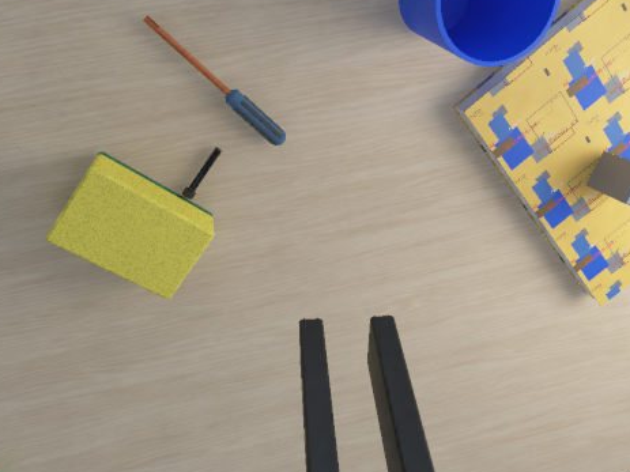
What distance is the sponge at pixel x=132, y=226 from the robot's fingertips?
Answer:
11.2 in
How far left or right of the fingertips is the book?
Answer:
Right 9.5 in
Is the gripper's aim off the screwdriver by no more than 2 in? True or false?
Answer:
False
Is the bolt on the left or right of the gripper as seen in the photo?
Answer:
Left
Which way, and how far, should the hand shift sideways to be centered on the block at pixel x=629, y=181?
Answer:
Right 10.2 in
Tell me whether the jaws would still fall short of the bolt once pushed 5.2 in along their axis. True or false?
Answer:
True
